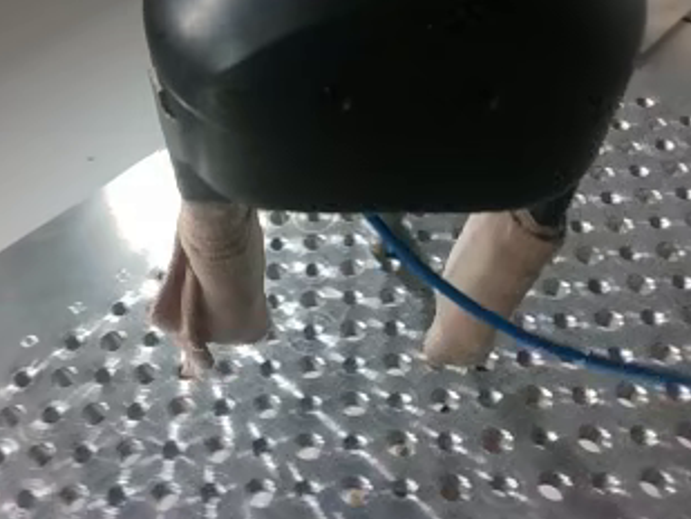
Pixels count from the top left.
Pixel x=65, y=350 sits 237 millimeters from the camera.
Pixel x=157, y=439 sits 213 millimeters from the camera.
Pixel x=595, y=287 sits 242 millimeters from the camera.
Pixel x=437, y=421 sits 211 millimeters from the camera.
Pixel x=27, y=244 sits 272 millimeters from the camera.
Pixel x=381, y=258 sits 256 millimeters from the camera.
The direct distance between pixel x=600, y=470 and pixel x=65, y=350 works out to 179 millimeters.
